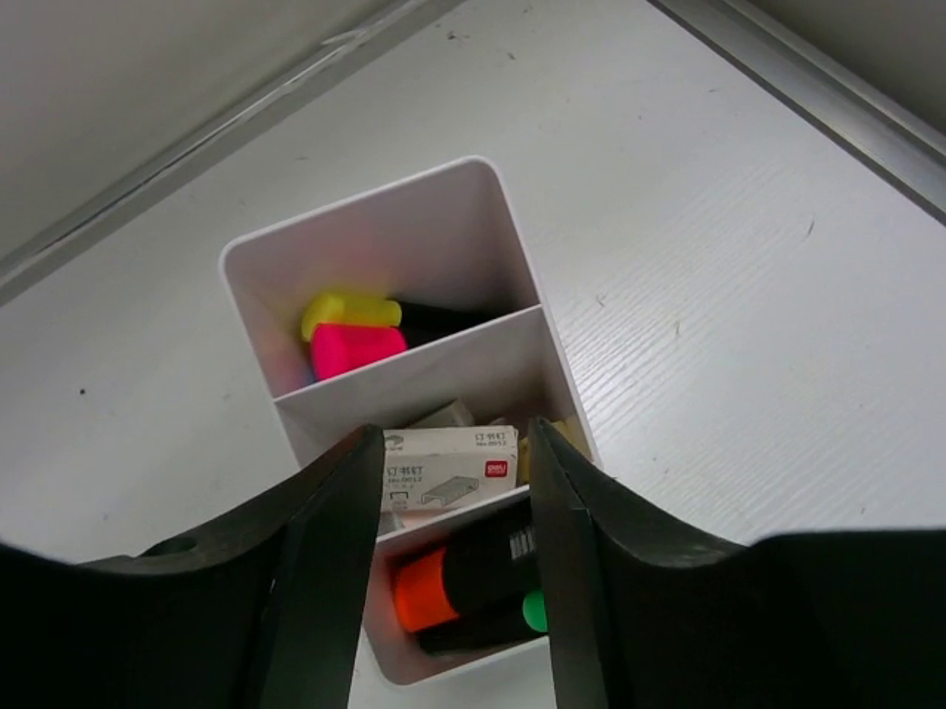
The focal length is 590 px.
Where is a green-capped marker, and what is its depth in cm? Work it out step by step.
Location: (532, 609)
Edges: (531, 591), (537, 631)
Size in pixels = √((537 - 531)² + (631 - 591)²) = 40 px
Actual size ≈ 1.4 cm
Distance from the camera = focal length × actual size / size in pixels = 590 × 1.4 / 40 = 20.6 cm
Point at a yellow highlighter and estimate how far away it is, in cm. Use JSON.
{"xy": [349, 312], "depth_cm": 22.0}
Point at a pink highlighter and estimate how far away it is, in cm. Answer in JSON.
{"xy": [355, 349], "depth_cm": 21.2}
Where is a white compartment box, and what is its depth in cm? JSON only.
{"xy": [488, 223], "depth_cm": 21.2}
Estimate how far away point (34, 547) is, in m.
0.302
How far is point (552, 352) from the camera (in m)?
0.197
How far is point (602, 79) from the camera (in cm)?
35.9
